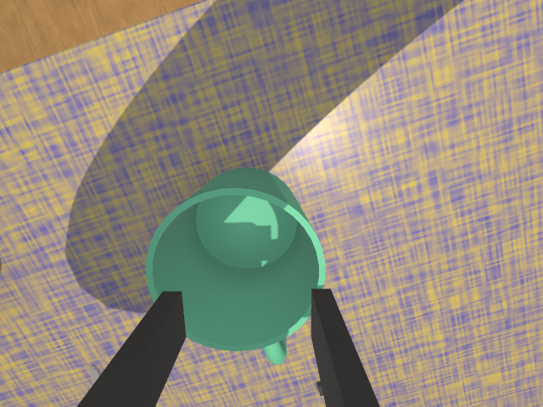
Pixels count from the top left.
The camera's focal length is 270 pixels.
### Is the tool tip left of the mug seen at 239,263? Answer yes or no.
no

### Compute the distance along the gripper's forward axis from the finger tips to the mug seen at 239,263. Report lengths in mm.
That'd be 103 mm.

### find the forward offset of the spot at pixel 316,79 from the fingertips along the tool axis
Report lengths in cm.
Something like 10.5 cm.

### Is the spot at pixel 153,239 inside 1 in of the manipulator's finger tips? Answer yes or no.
no

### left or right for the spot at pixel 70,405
Left.

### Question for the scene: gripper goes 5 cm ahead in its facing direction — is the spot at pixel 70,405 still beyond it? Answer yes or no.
yes

